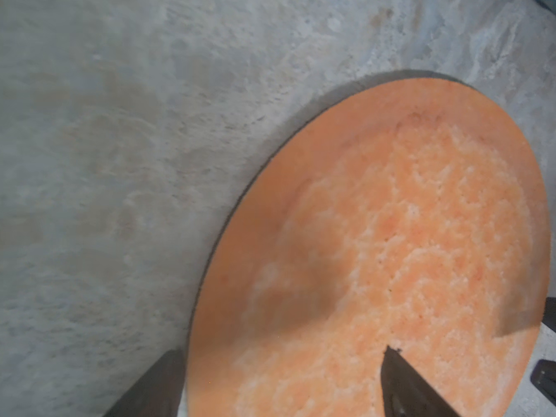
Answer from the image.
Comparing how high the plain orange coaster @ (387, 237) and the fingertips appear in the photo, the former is higher.
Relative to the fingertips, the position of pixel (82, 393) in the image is lower.
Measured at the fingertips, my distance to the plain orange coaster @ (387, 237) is 6.0 centimetres.
